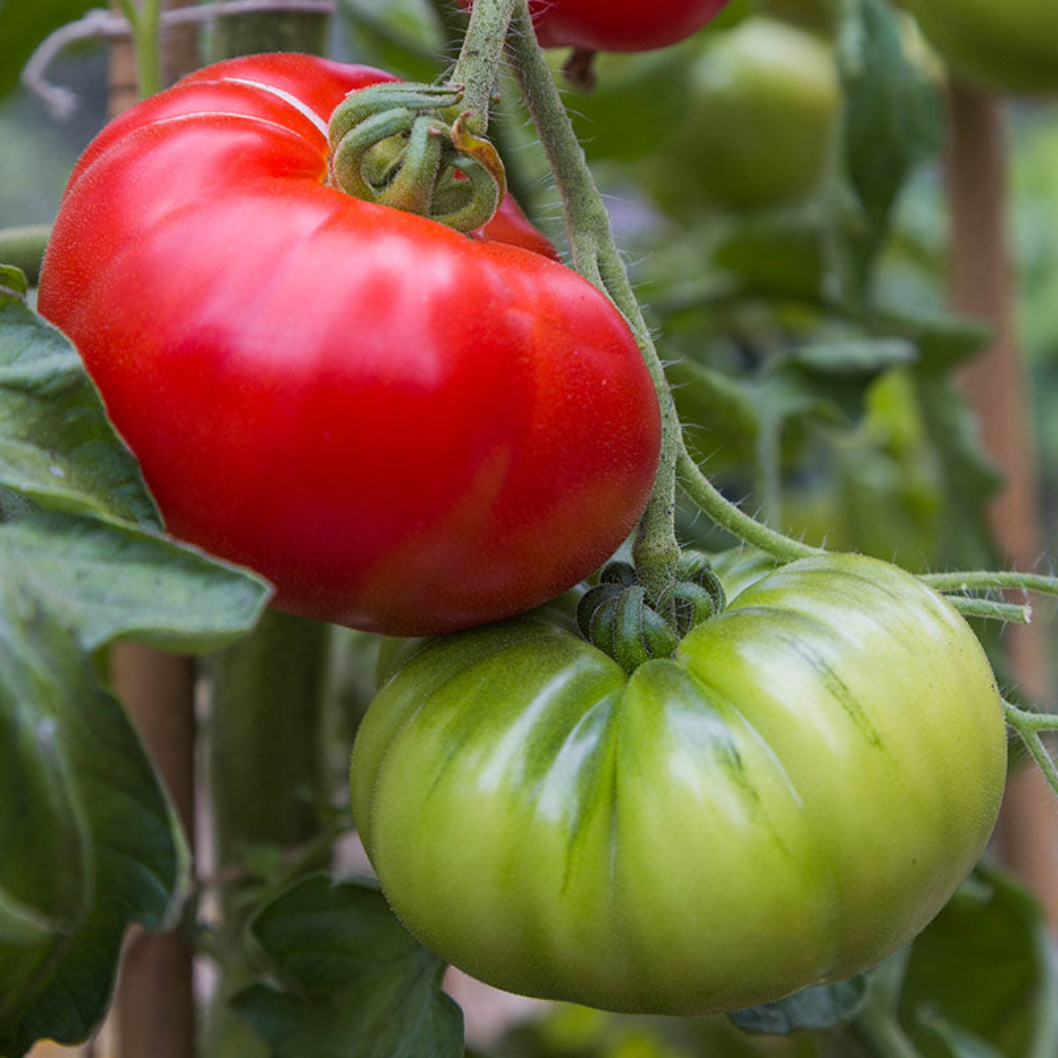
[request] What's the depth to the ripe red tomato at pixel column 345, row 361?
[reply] The camera depth at the ripe red tomato at pixel column 345, row 361 is 32.0 cm.
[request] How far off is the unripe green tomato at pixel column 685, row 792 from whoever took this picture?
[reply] Seen from the camera, the unripe green tomato at pixel column 685, row 792 lies at a depth of 32.9 cm.
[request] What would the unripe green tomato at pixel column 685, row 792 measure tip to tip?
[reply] The estimate for the length of the unripe green tomato at pixel column 685, row 792 is 10.1 cm.
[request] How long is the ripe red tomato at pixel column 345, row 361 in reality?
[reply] The longest visible dimension of the ripe red tomato at pixel column 345, row 361 is 10.2 cm.
